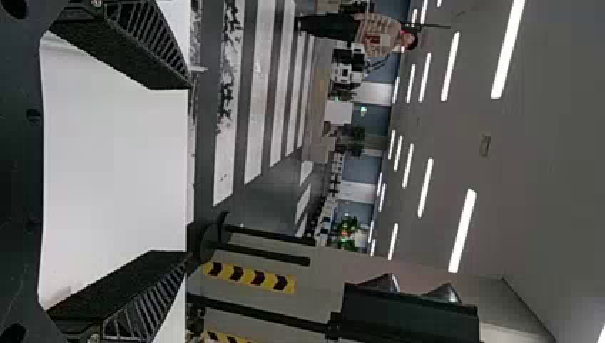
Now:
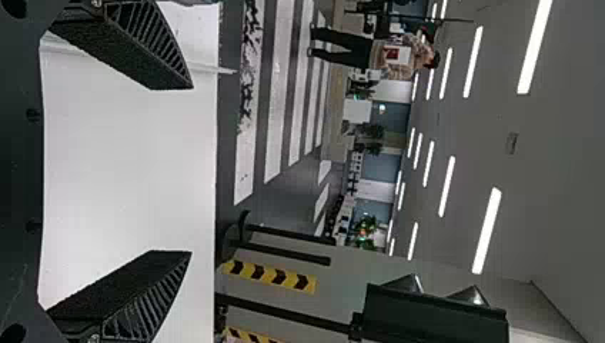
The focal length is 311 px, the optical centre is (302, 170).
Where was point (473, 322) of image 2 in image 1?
[446, 319]
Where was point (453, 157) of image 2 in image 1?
[431, 159]
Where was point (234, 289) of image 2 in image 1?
[212, 291]
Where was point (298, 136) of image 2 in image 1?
[280, 137]
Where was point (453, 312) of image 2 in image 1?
[428, 309]
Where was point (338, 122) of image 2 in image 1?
[320, 123]
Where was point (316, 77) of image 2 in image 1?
[297, 78]
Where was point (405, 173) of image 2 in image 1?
[386, 175]
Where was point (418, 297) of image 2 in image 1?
[395, 296]
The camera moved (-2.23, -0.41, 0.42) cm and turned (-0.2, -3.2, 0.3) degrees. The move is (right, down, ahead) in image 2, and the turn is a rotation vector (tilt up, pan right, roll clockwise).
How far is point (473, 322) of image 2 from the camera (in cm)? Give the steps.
Same point in image 1: (446, 319)
Lens distortion: small
Without the rotation = (446, 319) rotated by (0.2, 3.2, -0.3) degrees = (468, 321)
Parallax in x = 468 - 473 = -5 px, too small to triangulate
Estimated depth ≈ 158.0 cm
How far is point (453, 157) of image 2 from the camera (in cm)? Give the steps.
Same point in image 1: (431, 159)
Lens distortion: small
Without the rotation = (431, 159) rotated by (0.2, 3.2, -0.3) degrees = (452, 157)
Parallax in x = 452 - 453 = -1 px, too small to triangulate
Estimated depth ≈ 618.5 cm
